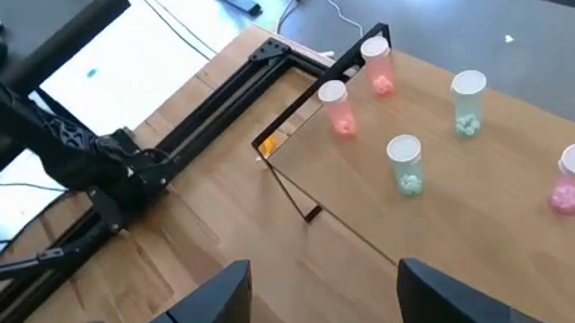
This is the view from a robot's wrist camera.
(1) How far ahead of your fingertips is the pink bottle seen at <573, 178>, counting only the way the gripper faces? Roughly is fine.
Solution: About 17 centimeters
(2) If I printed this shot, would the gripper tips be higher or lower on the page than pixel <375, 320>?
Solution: Higher
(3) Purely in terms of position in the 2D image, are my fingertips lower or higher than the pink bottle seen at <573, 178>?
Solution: Lower
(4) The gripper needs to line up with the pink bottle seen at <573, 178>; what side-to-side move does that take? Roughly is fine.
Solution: Right by 18 centimeters
